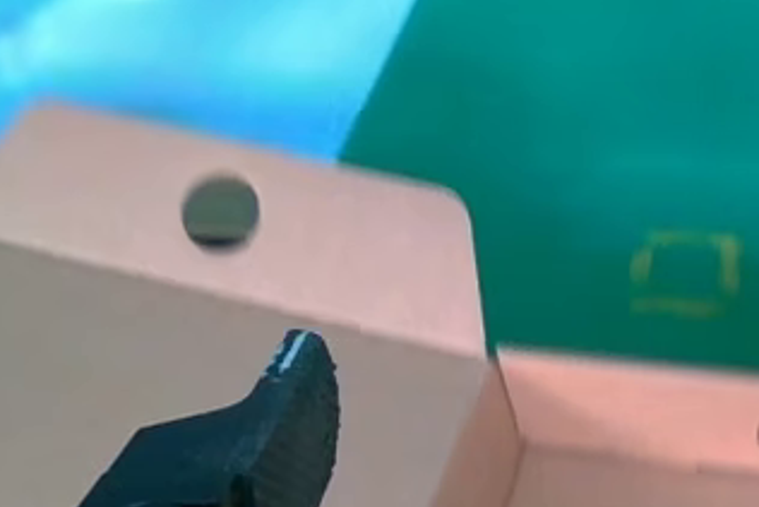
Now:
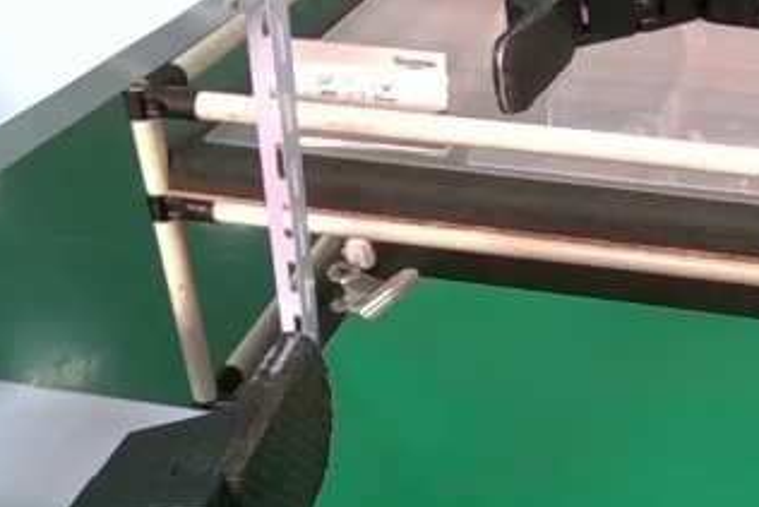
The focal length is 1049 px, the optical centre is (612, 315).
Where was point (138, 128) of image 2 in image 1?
out of view
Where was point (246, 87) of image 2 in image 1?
out of view
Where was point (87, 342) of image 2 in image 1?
out of view
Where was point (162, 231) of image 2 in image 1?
out of view
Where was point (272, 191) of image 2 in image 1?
out of view
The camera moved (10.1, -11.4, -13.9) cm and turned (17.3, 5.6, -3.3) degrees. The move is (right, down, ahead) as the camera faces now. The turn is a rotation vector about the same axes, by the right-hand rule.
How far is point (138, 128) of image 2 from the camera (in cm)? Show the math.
Match in image 1: out of view, so can't triangulate
Depth by eye ≈ 106.7 cm
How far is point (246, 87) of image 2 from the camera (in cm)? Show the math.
Match in image 1: out of view, so can't triangulate
Depth by eye ≈ 112.3 cm
